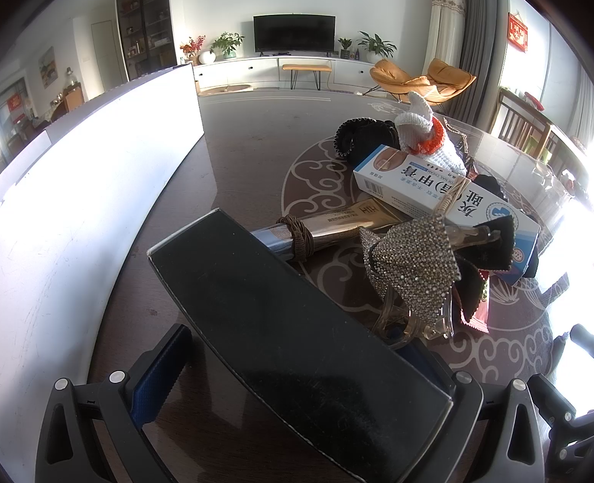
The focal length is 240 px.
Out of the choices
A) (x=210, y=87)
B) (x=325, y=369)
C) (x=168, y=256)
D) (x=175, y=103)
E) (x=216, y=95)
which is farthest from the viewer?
(x=210, y=87)

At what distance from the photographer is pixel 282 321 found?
2.80 inches

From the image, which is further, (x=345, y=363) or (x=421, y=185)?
(x=421, y=185)

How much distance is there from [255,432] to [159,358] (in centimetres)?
5.5

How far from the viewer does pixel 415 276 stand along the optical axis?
3.55 inches

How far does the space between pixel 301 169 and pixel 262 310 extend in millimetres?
161

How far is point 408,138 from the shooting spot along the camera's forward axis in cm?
14.9

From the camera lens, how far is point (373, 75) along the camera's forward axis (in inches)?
60.94

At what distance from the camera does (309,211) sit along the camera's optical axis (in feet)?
0.562

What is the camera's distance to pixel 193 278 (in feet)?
0.256

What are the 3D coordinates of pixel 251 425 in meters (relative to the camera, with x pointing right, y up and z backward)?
(-0.020, -0.084, -0.082)

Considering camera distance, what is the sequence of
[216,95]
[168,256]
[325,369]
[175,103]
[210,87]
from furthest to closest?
[210,87]
[216,95]
[175,103]
[168,256]
[325,369]

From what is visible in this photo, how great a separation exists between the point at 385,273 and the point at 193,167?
0.668 feet

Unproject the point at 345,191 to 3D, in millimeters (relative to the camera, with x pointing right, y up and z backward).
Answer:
(40, 41, -188)

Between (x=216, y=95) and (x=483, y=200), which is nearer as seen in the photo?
(x=483, y=200)

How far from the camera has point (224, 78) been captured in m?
2.149

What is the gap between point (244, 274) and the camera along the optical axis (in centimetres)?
8.0

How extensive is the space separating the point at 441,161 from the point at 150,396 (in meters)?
0.221

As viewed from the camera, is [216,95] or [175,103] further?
[216,95]

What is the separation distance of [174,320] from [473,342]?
0.592 ft

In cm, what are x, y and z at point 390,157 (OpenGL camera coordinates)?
(7.2, 6.6, -16.5)

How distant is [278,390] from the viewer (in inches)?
2.25

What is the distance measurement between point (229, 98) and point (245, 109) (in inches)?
3.97
